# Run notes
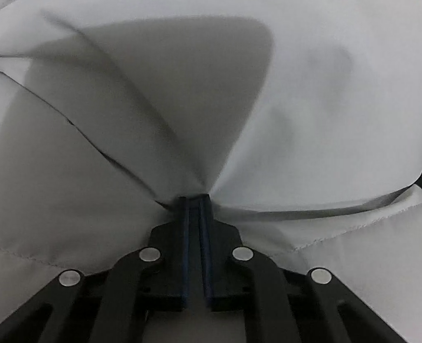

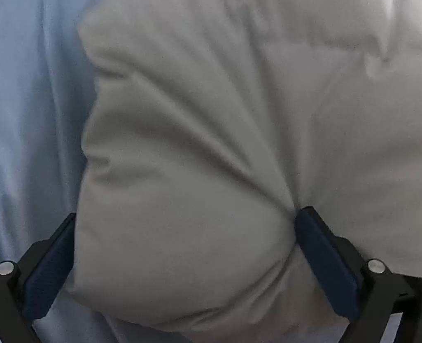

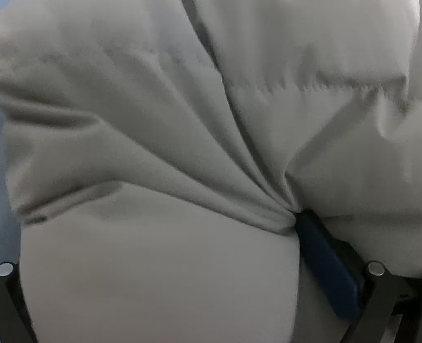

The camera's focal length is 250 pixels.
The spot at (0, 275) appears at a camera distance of 0.06 metres.
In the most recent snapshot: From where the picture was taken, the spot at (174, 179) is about 0.08 metres away.
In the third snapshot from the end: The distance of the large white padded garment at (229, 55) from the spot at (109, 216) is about 0.10 metres.
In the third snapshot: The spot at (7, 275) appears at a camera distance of 0.06 metres.
